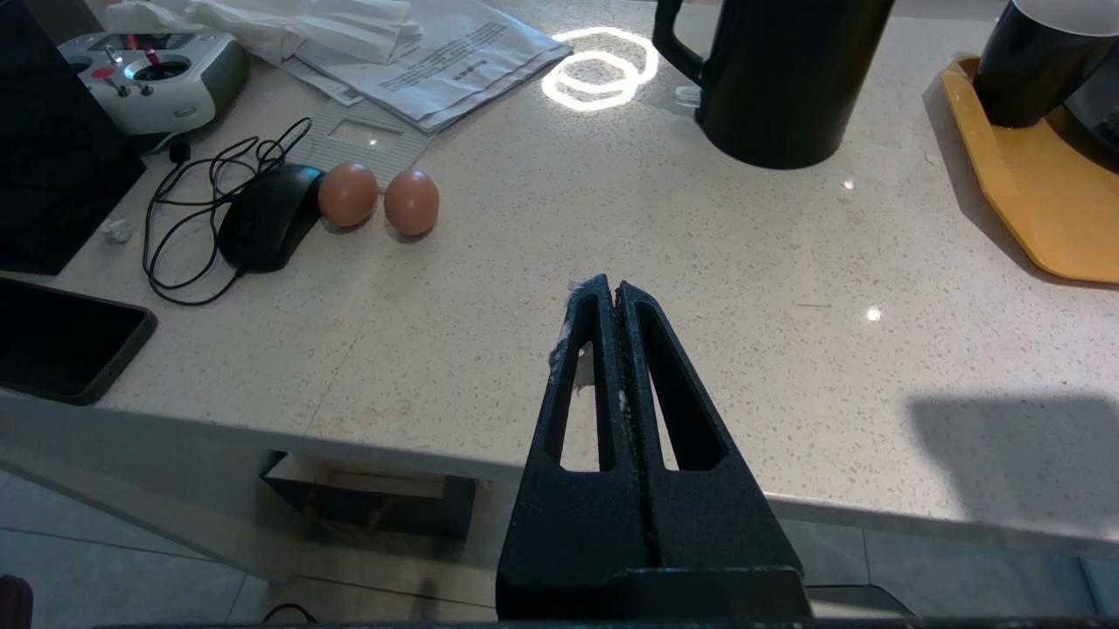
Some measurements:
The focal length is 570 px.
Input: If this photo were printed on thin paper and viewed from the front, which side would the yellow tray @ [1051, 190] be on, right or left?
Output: Right.
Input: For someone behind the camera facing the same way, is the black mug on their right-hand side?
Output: Yes.
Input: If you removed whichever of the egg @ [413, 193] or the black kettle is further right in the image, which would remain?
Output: The egg.
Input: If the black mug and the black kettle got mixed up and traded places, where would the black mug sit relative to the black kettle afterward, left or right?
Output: Left.
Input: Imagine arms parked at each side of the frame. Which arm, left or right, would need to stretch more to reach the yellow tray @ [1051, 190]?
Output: Left.
